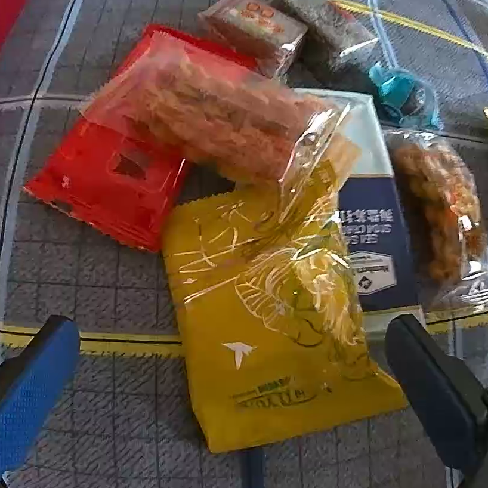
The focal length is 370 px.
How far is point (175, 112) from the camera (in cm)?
13.2
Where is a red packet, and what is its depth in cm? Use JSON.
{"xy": [116, 171], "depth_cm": 14.1}
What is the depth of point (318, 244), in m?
0.12
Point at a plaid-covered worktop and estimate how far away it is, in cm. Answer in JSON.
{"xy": [116, 463], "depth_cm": 10.8}
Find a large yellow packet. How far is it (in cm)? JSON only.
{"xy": [271, 332], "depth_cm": 11.2}
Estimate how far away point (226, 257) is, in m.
0.13
